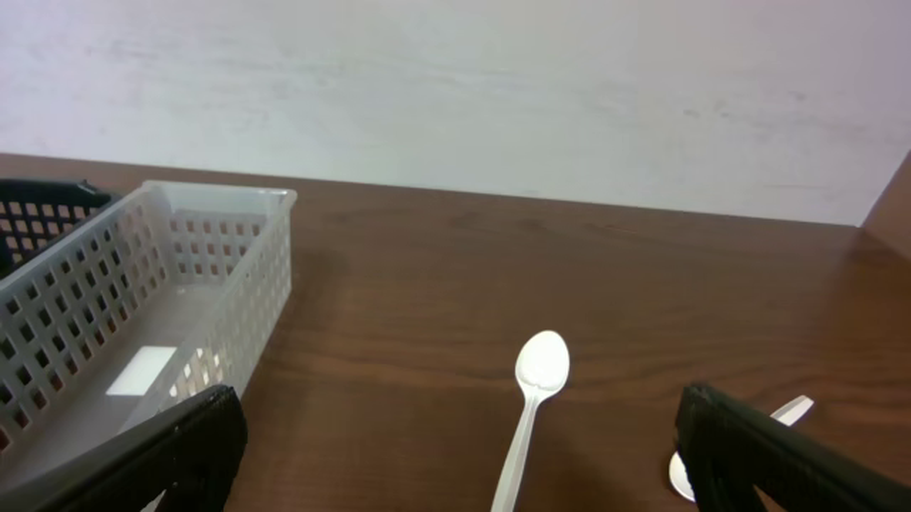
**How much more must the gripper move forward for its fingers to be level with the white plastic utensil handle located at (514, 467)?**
Roughly 12.7 cm.

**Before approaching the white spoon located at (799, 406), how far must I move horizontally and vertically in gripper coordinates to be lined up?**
Go 25.3 cm to the right and 16.8 cm down.

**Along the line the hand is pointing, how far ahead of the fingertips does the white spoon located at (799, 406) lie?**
Looks like 18.8 cm.

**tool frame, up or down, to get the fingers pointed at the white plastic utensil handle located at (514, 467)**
Move the gripper down.

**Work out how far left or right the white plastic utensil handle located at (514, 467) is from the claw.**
It's 3.7 cm to the right.

